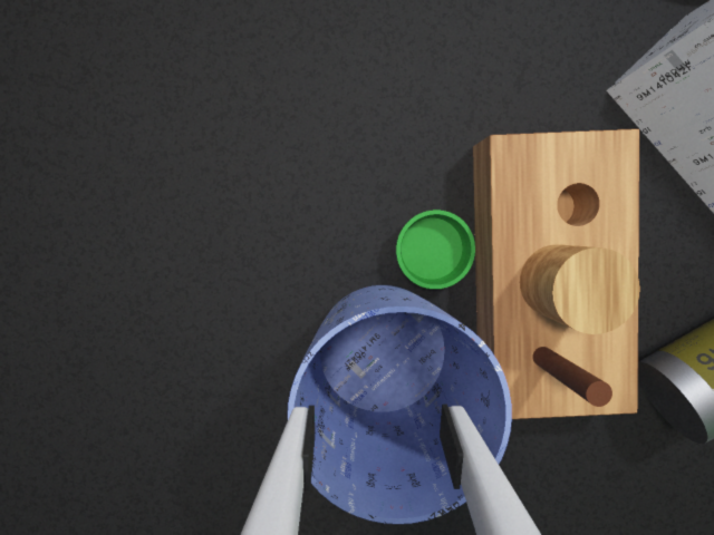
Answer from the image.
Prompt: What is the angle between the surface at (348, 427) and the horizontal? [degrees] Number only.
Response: 87

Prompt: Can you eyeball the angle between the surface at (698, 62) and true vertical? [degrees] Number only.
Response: 23

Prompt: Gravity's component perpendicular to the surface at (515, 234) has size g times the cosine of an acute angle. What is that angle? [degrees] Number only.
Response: 0

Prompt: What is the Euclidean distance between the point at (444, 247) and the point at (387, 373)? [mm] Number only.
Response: 97

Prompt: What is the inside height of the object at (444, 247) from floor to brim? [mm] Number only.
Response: 16

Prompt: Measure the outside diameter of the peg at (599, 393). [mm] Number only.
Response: 13

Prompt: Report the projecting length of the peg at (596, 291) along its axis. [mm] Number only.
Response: 48

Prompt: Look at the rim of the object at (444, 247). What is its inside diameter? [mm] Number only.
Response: 47

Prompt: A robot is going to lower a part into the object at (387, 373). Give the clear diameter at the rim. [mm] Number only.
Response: 97

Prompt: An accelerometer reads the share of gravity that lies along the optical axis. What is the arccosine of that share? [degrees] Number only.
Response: 5

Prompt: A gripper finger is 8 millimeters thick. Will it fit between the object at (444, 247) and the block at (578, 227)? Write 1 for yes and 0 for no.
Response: 0

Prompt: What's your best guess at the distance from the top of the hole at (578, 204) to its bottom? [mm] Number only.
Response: 34

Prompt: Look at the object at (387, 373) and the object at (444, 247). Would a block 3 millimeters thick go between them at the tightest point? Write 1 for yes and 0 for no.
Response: 1

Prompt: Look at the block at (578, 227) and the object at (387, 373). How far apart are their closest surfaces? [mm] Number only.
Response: 21

